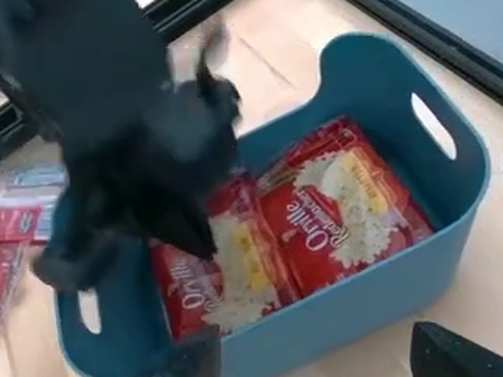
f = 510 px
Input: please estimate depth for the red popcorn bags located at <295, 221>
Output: roughly 383 mm
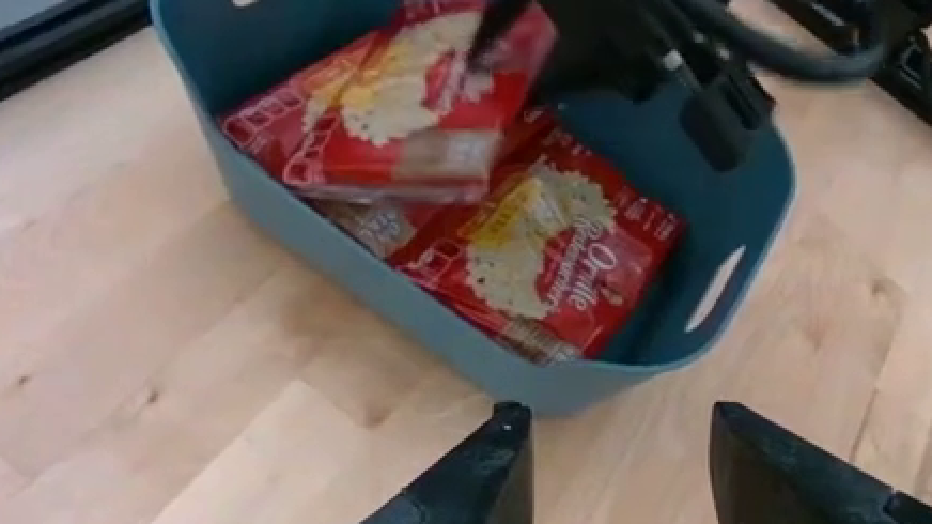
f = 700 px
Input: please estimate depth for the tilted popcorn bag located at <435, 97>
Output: roughly 321 mm
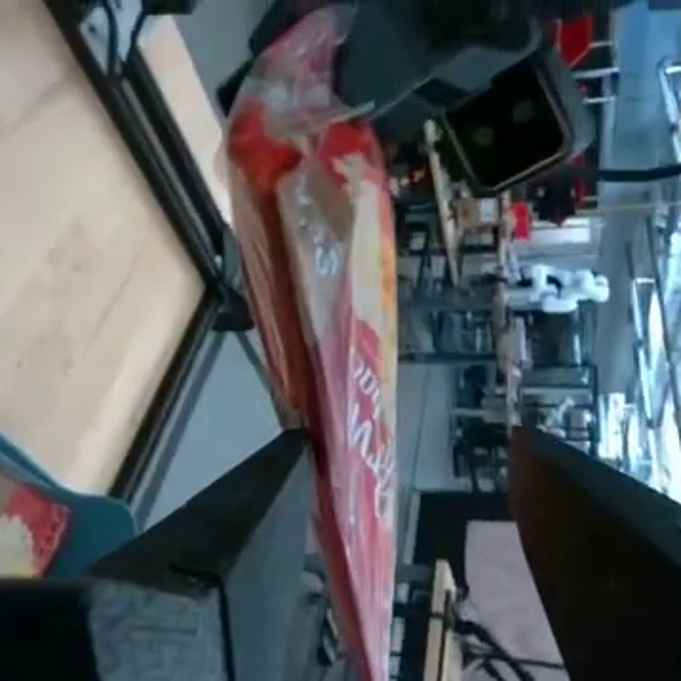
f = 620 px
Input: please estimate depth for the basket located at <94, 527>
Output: roughly 460 mm
